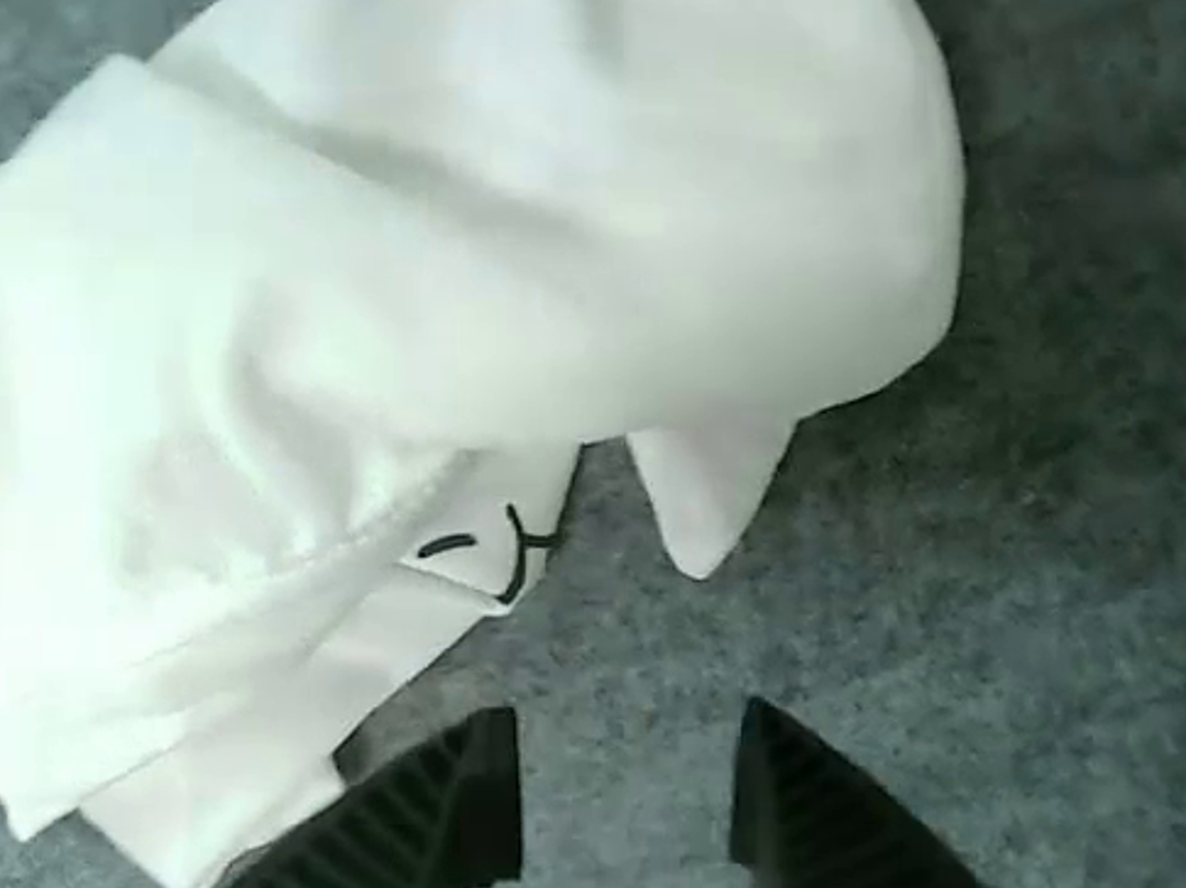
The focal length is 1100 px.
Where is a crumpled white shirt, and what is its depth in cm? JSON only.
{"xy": [368, 307], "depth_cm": 14.9}
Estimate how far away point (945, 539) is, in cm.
18.9
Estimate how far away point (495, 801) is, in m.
0.12
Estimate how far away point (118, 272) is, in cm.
16.4
